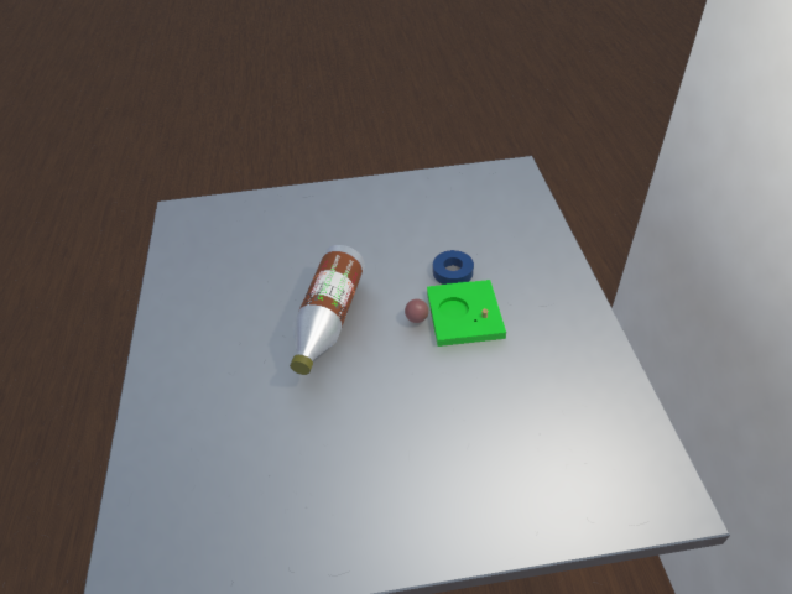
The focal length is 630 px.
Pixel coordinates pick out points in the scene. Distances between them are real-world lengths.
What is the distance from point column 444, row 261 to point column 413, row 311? about 5.3 inches
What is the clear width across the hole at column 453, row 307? about 1.8 inches
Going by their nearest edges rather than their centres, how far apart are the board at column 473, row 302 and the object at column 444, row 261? about 0.3 inches
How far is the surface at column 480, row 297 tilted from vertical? about 90°
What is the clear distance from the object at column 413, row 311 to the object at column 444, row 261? about 2.6 inches
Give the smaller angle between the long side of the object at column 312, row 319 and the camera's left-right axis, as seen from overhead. about 77°
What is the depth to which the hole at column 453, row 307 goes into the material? about 0.3 inches
